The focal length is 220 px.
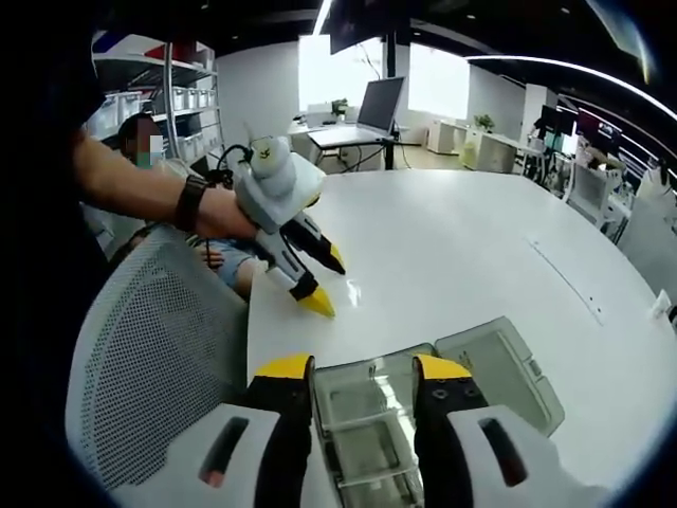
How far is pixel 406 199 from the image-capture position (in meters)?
0.549

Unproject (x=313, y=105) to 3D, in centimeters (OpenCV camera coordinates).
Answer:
(-50.7, -181.0, 218.9)

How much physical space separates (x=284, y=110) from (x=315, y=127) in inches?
79.74

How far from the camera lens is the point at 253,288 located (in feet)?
1.023

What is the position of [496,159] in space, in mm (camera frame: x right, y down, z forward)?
(2660, -1841, 3316)

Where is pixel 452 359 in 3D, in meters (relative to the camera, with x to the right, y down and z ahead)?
(0.098, 0.105, 0.196)

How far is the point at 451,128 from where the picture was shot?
3.790 metres

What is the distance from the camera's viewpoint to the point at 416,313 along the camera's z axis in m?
0.278

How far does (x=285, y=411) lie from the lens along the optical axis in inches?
2.33

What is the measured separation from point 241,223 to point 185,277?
0.098 metres

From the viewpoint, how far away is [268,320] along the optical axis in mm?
268

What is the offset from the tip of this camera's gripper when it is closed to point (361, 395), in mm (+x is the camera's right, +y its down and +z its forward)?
(-6, 86, 68)

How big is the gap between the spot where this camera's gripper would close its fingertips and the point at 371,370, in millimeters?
93

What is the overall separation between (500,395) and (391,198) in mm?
493

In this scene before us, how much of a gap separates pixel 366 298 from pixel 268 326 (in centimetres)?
13.7

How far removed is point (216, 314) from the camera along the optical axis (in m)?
0.230

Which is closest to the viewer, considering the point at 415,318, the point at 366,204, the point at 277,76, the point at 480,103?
the point at 415,318

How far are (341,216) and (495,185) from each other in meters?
0.633

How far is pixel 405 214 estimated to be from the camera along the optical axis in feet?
1.593

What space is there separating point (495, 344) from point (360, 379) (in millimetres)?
161

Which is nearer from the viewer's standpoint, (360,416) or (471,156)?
(360,416)

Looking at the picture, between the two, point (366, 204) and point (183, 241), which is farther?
point (366, 204)

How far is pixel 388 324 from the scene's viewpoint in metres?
0.266

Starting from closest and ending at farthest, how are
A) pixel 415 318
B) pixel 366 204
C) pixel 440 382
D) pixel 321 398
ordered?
pixel 440 382 → pixel 321 398 → pixel 415 318 → pixel 366 204

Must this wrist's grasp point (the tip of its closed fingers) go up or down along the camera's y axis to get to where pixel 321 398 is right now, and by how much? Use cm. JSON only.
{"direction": "down", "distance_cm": 8.9}

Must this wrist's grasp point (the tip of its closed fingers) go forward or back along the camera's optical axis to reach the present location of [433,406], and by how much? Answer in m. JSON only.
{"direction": "back", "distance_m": 0.064}
